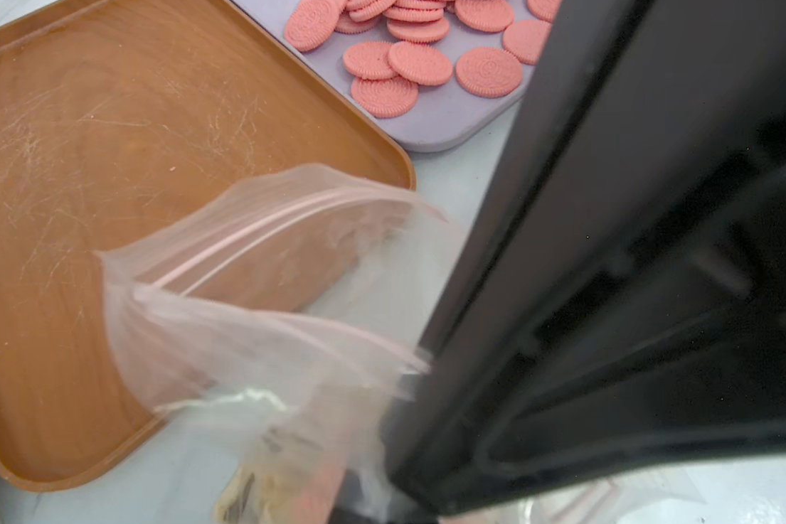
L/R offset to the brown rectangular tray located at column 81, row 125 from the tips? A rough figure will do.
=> About 19 cm left.
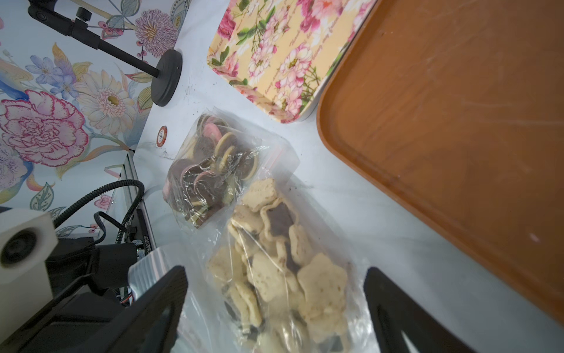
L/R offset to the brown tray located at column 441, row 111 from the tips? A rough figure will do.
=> About 9 cm right.
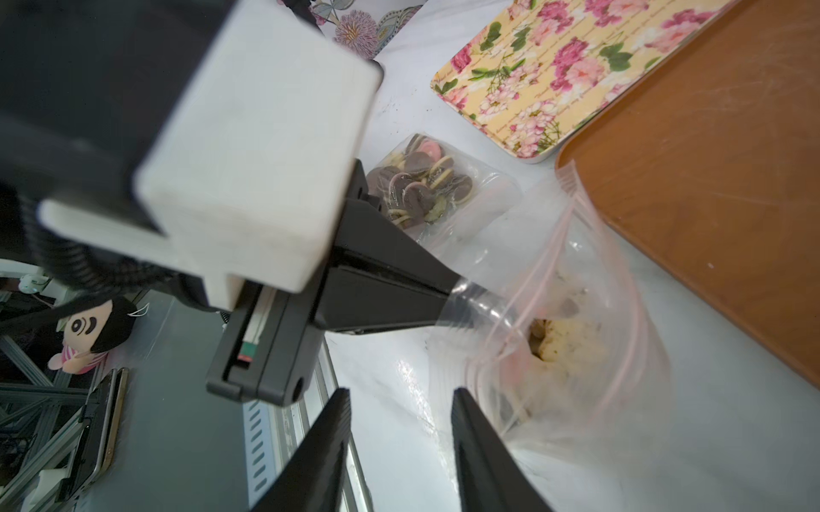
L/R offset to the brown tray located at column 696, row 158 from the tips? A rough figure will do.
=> About 21 cm right.
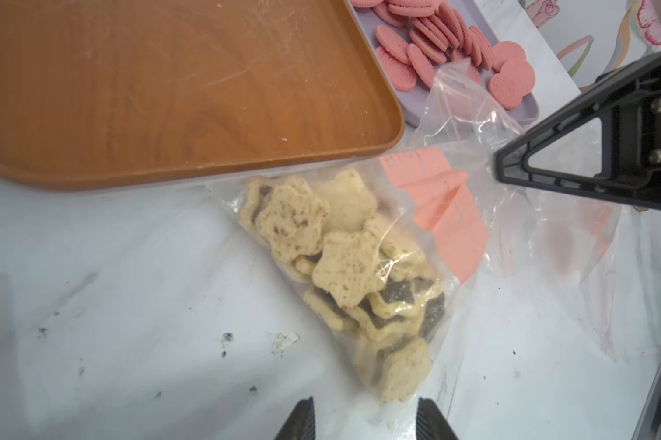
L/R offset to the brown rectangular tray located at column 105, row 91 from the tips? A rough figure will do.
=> About 12 cm left.
